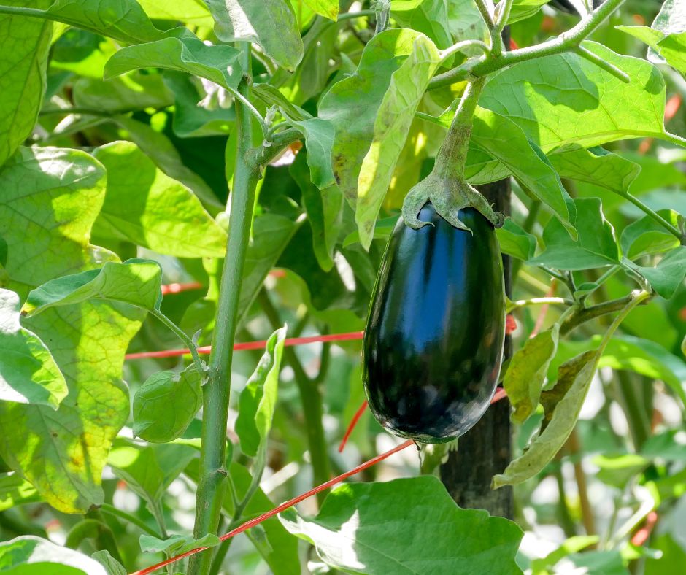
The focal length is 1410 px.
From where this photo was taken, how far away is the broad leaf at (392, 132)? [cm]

The broad leaf at (392, 132) has a depth from the camera of 81.9 centimetres.

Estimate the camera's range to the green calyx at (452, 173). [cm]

The distance between the lens and the green calyx at (452, 173) is 95.9 centimetres.

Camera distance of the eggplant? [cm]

Seen from the camera, the eggplant lies at a depth of 94.2 centimetres.

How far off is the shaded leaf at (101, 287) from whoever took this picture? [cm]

Measured from the camera, the shaded leaf at (101, 287) is 96.4 centimetres away.

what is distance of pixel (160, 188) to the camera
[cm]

Pixel (160, 188) has a depth from the camera of 124.2 centimetres.

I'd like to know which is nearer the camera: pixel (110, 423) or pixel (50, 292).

Between pixel (110, 423) and pixel (50, 292), the one closer to the camera is pixel (50, 292).

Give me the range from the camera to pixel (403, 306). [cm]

From the viewpoint of this photo, pixel (403, 306) is 95.0 centimetres away.

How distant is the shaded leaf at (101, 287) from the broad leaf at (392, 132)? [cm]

A straight line from the broad leaf at (392, 132) to the shaded leaf at (101, 287) would be 25.9 centimetres long.

